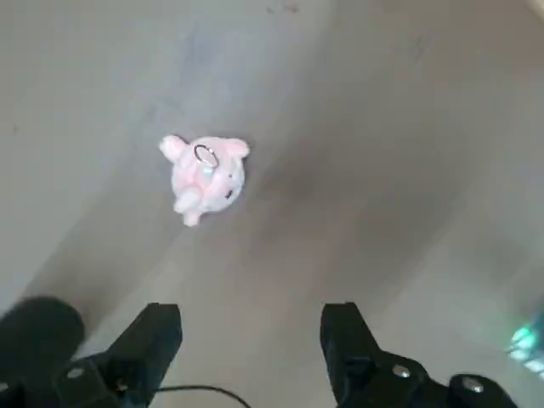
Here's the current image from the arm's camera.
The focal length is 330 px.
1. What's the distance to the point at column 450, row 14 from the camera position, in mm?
381 millimeters
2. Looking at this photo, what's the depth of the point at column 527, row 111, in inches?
16.7 inches
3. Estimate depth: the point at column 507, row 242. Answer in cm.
46.8 centimeters
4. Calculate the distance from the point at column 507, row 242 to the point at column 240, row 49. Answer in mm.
447 millimeters
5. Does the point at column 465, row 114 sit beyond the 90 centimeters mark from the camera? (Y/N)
N
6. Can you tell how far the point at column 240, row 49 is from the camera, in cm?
36.0 centimeters
